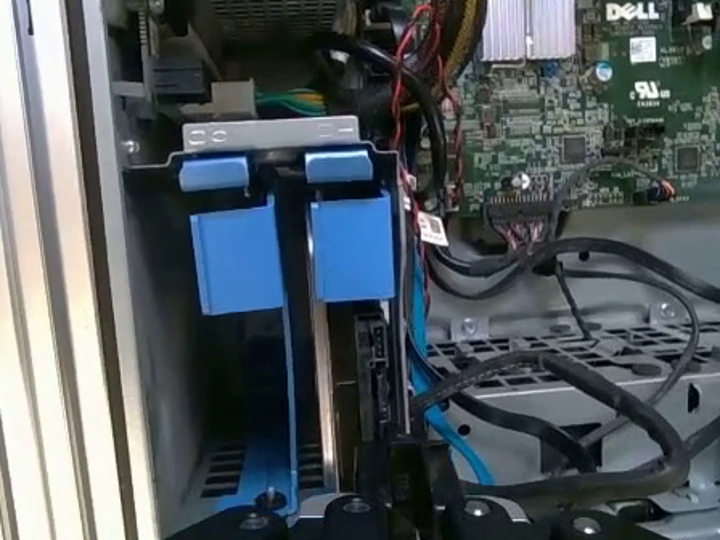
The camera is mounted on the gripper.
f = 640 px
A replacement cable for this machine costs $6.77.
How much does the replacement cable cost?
$6.77

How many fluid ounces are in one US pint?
There are 16 US fluid ounces in one US pint.

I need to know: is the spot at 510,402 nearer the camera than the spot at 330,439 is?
no

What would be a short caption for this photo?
Inside an open desktop computer

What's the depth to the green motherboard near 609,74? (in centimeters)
29.7 centimetres

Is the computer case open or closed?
Open

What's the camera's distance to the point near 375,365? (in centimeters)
17.3 centimetres

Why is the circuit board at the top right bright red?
It isn't red; it's green.

